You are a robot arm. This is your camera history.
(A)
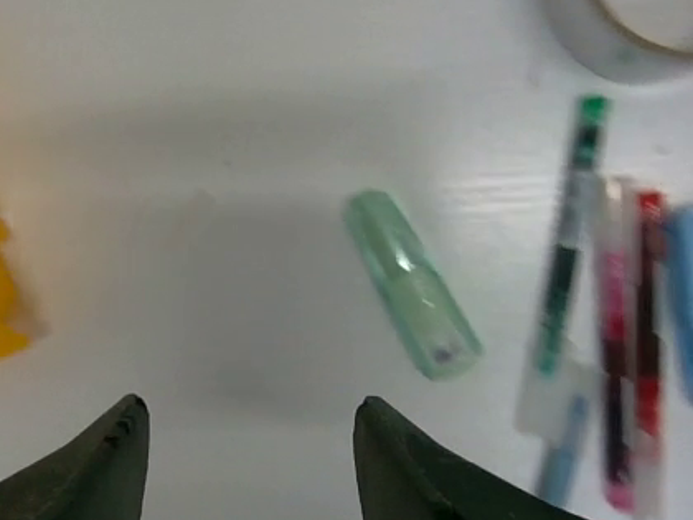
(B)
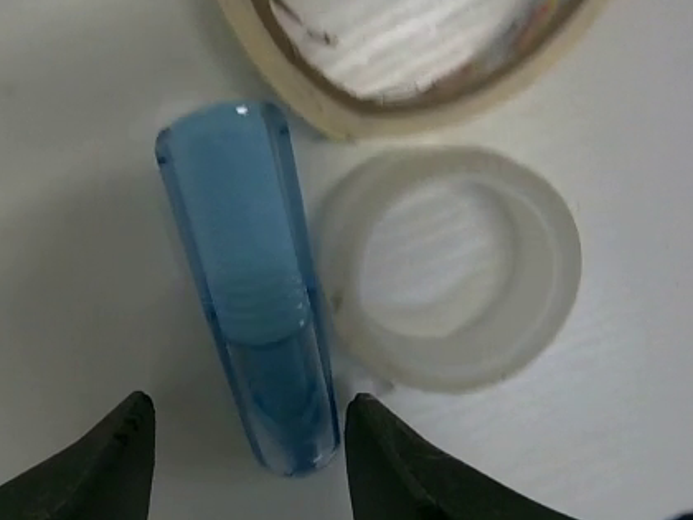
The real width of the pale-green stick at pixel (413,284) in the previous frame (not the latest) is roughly 25 mm.
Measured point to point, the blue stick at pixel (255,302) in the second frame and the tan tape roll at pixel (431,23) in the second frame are 68 mm apart.
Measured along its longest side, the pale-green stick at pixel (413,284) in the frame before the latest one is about 86 mm.
